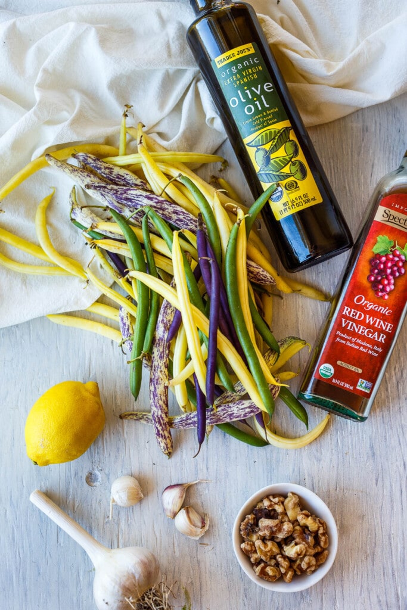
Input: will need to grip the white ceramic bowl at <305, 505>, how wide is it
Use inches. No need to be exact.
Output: 3 in.
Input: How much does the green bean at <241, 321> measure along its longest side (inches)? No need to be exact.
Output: 6 in.
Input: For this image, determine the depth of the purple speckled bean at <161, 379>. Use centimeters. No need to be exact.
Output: 63 cm.
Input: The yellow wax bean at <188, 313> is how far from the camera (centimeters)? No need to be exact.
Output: 60 cm.
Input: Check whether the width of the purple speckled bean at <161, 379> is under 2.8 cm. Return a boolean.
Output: True
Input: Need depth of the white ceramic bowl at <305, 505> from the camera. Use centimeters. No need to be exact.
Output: 65 cm.
